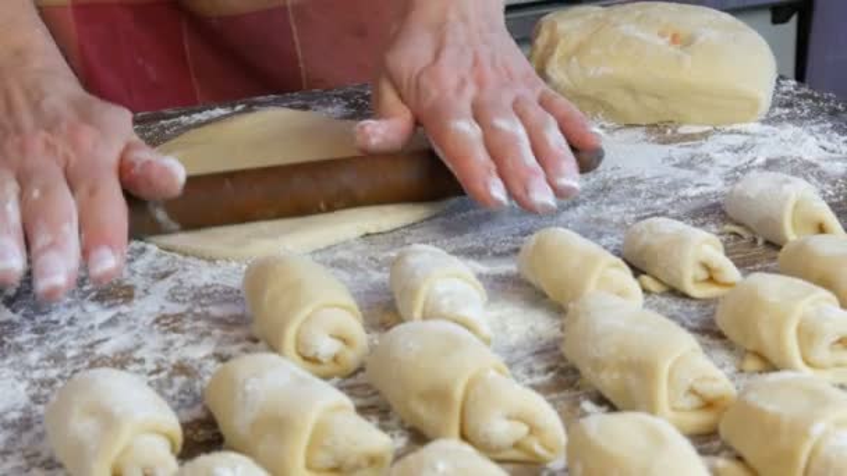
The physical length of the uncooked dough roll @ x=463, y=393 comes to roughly 10.2 cm.
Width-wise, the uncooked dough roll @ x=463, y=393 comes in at 4.9 cm.
